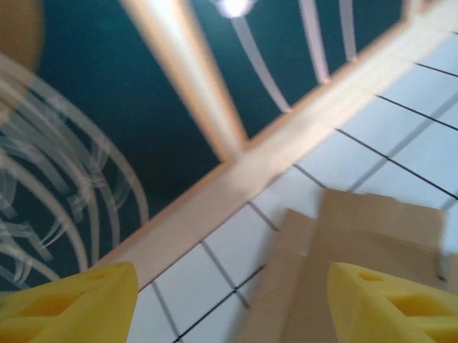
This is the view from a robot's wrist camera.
Operator: Left/right offset of the cardboard at (377,232) with respect to the end effector in centimeters?
Robot: 19.6 right
Operator: How far should the end effector advance along its axis to be level with the cardboard at (377,232) in centimeters?
Robot: 23.1
